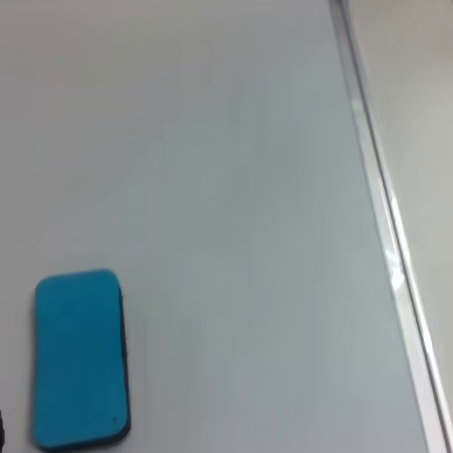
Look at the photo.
Q1. narrower than 0.03 meters, the eraser? Reply YES or NO.
A1. NO

Q2. From where this photo was taken, how far away is the eraser? I need it in m.
A2. 0.440

